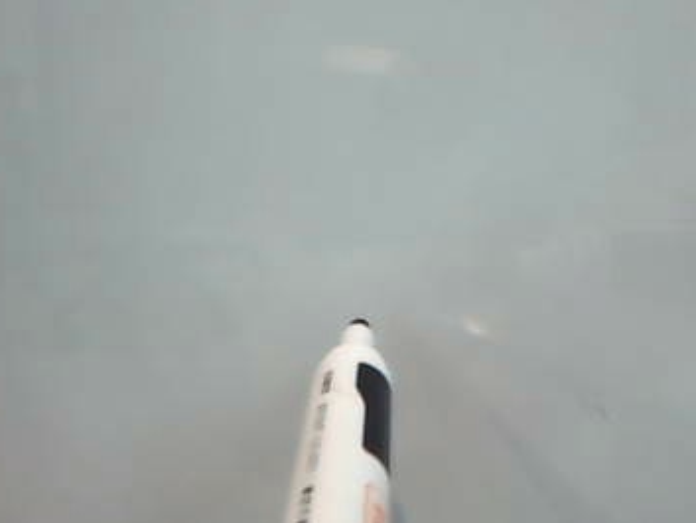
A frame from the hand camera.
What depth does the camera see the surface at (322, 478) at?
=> Roughly 126 mm
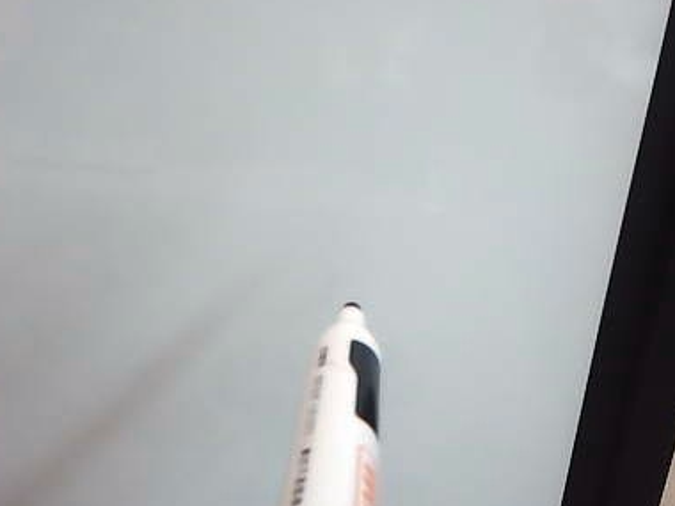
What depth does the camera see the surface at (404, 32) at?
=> Roughly 279 mm
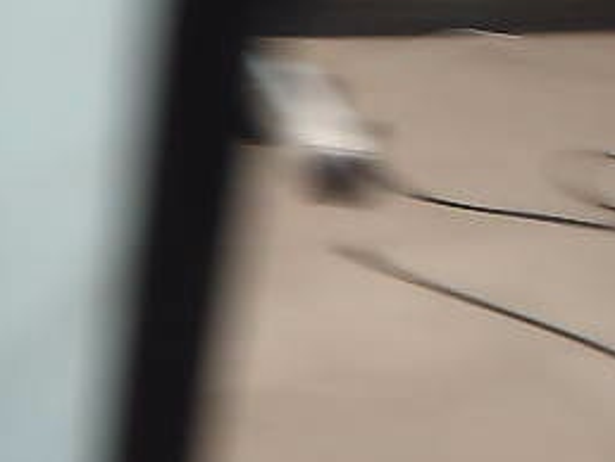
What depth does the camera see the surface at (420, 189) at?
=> Roughly 2006 mm
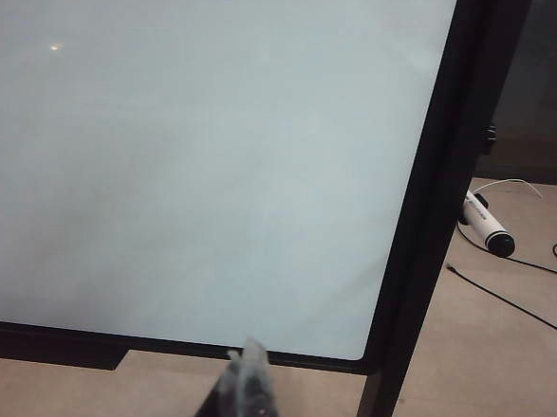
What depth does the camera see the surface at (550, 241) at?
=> Roughly 1922 mm
